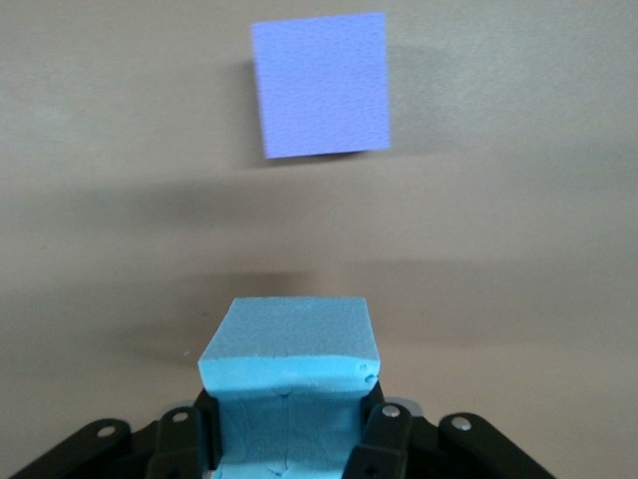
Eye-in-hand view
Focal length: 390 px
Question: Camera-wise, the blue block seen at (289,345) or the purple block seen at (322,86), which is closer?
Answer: blue block

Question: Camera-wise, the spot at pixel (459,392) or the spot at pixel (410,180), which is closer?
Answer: spot at pixel (410,180)

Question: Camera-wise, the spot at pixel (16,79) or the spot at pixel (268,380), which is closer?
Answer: spot at pixel (268,380)

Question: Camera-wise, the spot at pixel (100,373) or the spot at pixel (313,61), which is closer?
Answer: spot at pixel (313,61)

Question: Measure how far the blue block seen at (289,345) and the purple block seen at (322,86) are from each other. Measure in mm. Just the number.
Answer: 114

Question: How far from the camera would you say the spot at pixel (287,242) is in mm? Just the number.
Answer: 252

